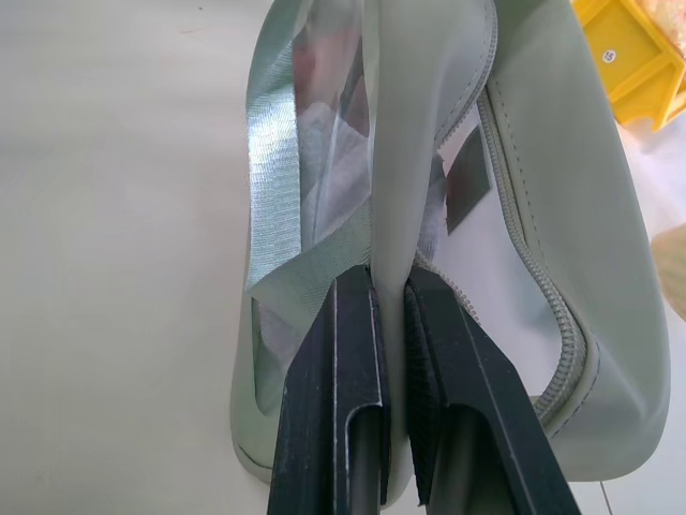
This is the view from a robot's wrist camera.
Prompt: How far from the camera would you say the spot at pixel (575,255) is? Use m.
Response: 0.102 meters

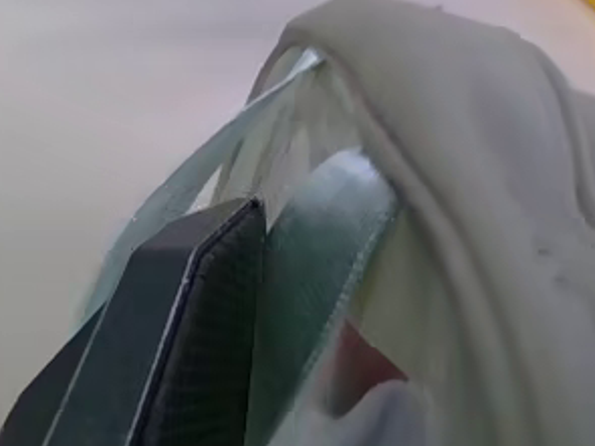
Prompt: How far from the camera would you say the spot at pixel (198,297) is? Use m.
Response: 0.073 meters

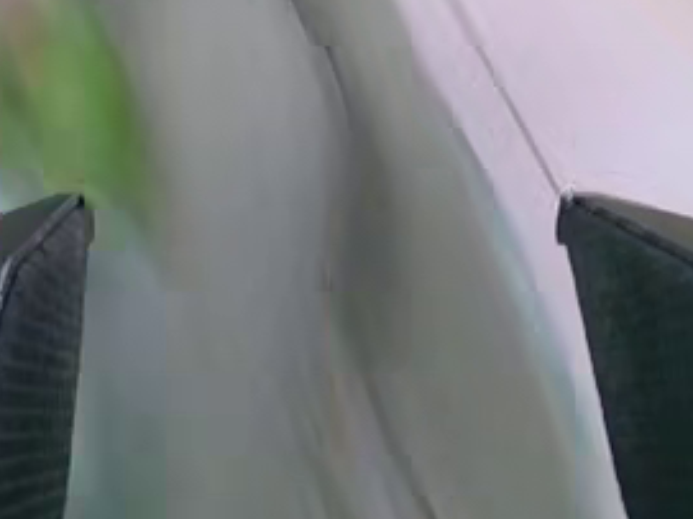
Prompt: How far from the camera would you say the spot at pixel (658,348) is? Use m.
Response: 0.085 meters

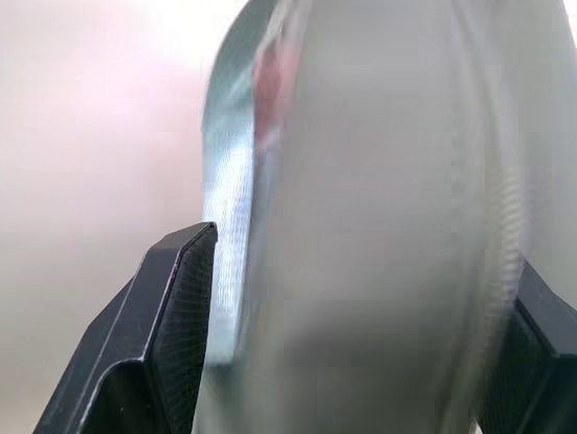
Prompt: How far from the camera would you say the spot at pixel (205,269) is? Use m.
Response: 0.083 meters

